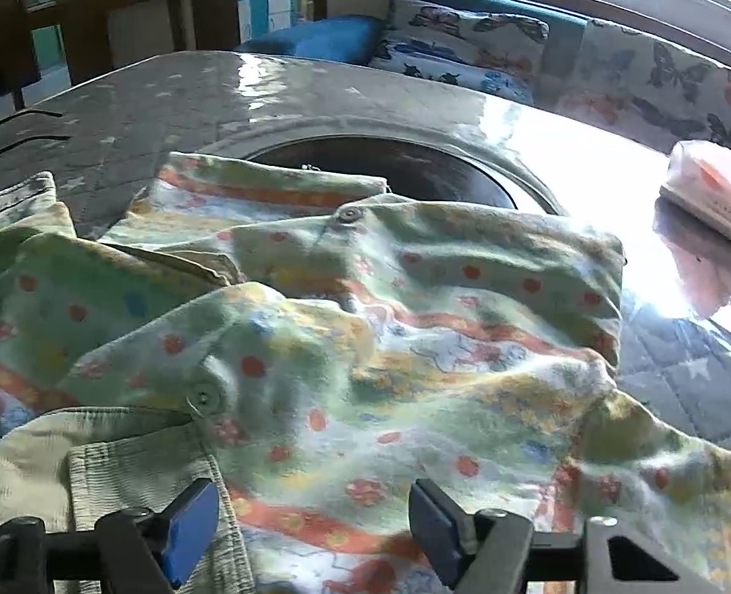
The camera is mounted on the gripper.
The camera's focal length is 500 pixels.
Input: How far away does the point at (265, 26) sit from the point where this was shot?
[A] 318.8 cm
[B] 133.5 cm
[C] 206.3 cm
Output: A
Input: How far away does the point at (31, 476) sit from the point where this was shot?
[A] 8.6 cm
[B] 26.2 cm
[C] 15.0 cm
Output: C
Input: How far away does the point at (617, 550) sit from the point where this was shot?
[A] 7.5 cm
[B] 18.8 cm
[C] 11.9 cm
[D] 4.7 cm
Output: A
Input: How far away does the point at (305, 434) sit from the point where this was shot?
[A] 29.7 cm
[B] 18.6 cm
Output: B
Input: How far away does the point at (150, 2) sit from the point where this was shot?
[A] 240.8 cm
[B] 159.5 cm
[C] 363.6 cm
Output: A
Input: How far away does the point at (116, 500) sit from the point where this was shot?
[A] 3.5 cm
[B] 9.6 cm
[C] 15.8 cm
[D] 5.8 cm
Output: C
